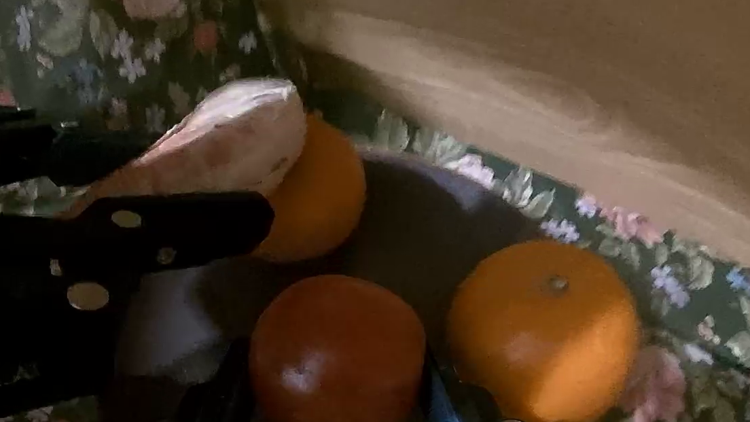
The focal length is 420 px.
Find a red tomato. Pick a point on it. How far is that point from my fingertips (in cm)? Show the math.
Where the fingertips would meet: pixel (339, 363), depth ~ 12.9 cm
Red tomato: pixel (337, 355), depth ~ 9.6 cm
Forward = object depth - fingertip depth = 9.6 - 12.9 = -3.3 cm
Right of the fingertips ~ -0.1 cm
Down from the fingertips ~ -1.2 cm
Straight-line distance = sqrt(forward**2 + right**2 + down**2) = sqrt((-3.3)**2 + (-0.1)**2 + (-1.2)**2) = 3.5 cm
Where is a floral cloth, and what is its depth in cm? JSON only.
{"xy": [65, 17], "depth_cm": 17.5}
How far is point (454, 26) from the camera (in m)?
0.206
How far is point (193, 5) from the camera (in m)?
0.199
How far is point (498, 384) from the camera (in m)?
0.110
